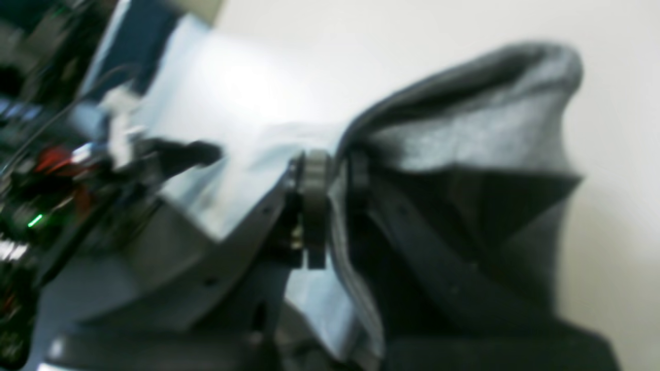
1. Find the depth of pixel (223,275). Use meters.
0.060
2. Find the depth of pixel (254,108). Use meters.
0.395
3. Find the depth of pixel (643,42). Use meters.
0.176
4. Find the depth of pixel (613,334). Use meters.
0.154
